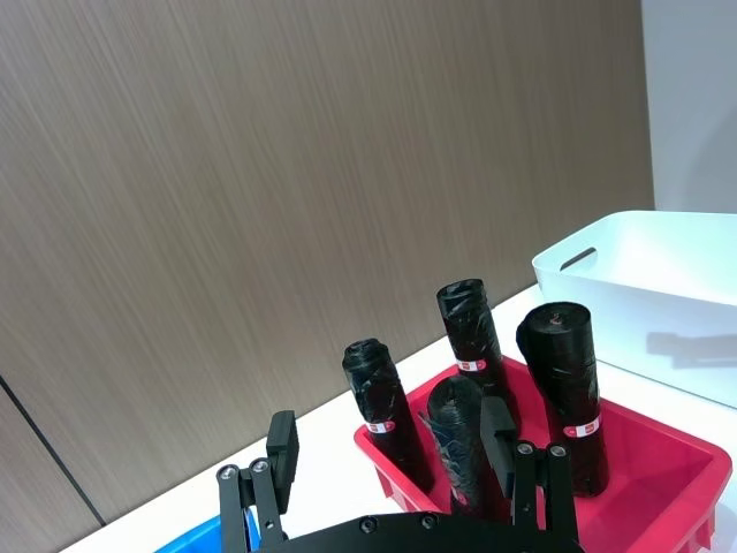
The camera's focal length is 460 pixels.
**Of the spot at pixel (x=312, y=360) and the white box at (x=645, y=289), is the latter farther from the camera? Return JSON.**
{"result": false}

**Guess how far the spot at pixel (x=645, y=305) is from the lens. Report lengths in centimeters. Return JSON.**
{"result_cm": 43.5}

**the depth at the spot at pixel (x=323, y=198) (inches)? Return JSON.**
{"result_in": 22.3}

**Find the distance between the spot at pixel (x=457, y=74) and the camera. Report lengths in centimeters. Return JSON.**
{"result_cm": 61.8}

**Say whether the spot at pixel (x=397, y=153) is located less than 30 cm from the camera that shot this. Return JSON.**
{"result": false}

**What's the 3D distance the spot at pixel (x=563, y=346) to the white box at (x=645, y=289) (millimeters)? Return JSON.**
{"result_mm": 164}

